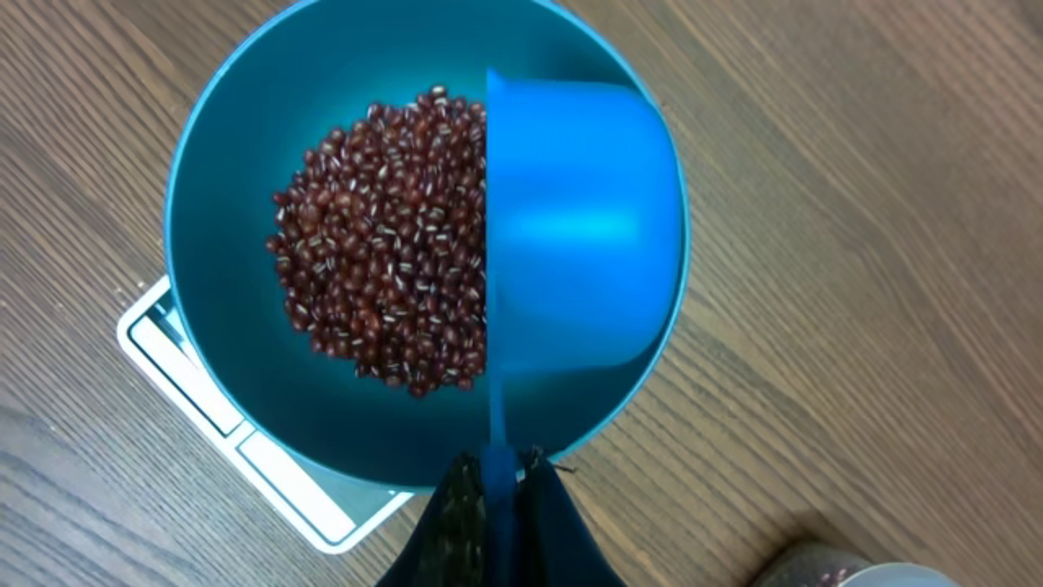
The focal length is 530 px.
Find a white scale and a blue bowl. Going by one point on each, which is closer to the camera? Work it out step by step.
White scale: at (334, 507), depth ≈ 25.1 cm
Blue bowl: at (343, 54), depth ≈ 19.1 cm
Comparison: 19.1 < 25.1
Closer to the camera: blue bowl
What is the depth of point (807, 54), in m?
0.289
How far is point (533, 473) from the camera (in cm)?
8.2
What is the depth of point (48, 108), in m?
0.251
